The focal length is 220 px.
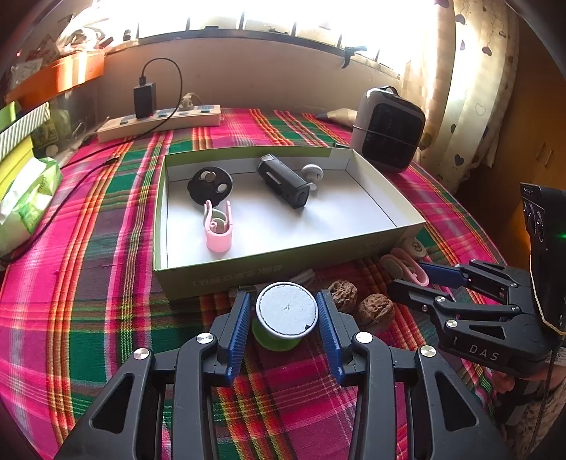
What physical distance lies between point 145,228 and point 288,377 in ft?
0.543

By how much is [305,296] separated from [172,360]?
0.255 ft

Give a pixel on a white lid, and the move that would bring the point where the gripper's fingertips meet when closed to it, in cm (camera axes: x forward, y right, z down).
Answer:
(287, 311), offset (-1.8, 0.2, 0.3)

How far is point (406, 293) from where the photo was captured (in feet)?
0.470

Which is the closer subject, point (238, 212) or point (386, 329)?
point (386, 329)

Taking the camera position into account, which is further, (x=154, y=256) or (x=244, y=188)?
(x=244, y=188)

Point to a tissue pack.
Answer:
(25, 202)

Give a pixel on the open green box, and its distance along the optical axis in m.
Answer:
(283, 272), 0.151 m

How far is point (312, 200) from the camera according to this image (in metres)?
0.230

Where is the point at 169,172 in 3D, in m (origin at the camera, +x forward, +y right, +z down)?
(0.203, -0.122, -0.074)

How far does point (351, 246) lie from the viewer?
6.30 inches

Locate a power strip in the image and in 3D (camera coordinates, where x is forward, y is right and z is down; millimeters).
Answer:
(157, 119), at (300, -224, -218)

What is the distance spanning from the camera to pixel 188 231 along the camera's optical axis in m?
0.171

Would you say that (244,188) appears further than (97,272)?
Yes

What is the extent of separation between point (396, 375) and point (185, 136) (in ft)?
1.248

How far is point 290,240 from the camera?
186 mm

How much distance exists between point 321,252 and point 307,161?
0.155m

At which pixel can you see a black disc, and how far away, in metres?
(211, 186), 0.190 metres

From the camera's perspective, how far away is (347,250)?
0.162m

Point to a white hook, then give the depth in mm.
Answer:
(312, 173), 237 mm

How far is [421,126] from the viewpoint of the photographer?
26.3 cm

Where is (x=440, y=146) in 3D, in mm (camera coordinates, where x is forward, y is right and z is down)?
(650, 637, -382)

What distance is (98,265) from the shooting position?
0.432 feet
